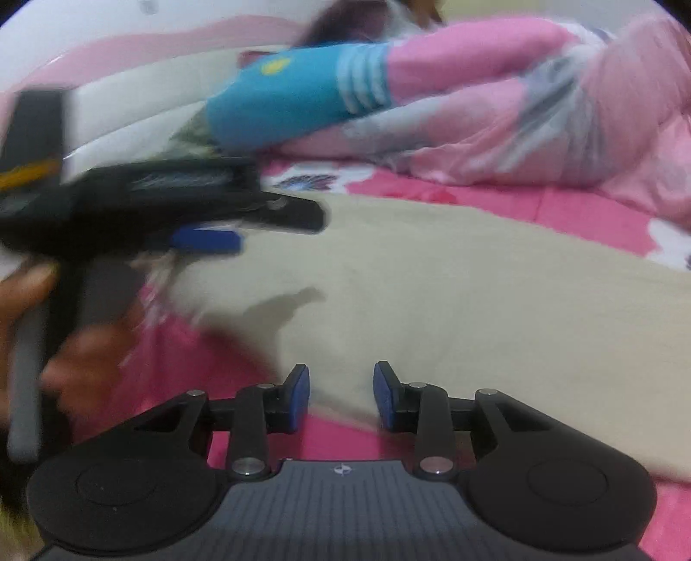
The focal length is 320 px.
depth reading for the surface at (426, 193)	338 mm
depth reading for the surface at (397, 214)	266 mm
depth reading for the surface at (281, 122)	521 mm
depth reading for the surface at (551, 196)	289 mm
